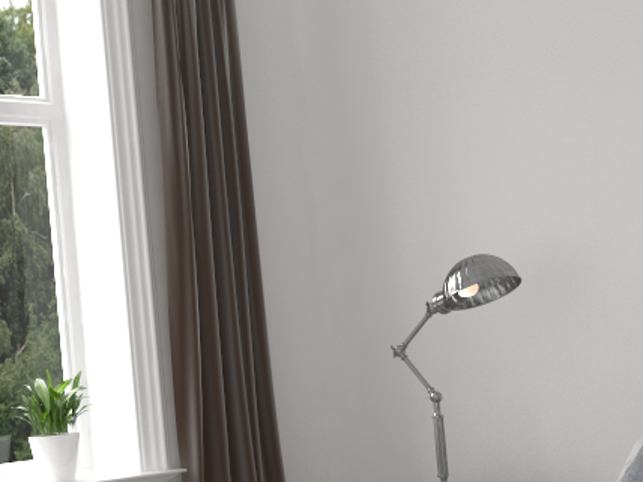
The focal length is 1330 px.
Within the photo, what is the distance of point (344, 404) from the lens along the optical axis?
4.86 meters

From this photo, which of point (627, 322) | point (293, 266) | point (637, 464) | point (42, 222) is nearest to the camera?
point (637, 464)

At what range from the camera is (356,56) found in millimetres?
4813

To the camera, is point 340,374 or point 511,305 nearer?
point 511,305

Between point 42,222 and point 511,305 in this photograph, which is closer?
point 511,305

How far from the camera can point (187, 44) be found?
458 cm

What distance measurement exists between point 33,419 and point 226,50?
4.79 ft

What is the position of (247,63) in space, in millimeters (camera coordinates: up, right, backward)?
(643, -274, -4899)

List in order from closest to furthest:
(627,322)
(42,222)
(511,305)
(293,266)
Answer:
(627,322) < (511,305) < (42,222) < (293,266)

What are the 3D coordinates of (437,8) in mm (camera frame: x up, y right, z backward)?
(769, 381, -4537)

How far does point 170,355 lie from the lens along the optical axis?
449 centimetres

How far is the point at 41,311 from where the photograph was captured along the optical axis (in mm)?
4575

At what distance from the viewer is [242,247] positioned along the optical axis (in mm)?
4613

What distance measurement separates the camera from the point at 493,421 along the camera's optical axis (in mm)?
4360

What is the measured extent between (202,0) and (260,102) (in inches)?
18.3

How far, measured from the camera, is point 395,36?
15.3 feet

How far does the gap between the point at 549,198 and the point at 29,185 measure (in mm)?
1766

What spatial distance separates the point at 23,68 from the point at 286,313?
1.28 m

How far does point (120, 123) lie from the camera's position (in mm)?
4506

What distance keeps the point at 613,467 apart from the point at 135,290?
1.64m

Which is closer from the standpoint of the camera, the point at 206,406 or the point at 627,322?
the point at 627,322

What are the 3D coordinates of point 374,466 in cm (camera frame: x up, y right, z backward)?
(-81, 19, -475)

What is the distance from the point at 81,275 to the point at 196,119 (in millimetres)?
679
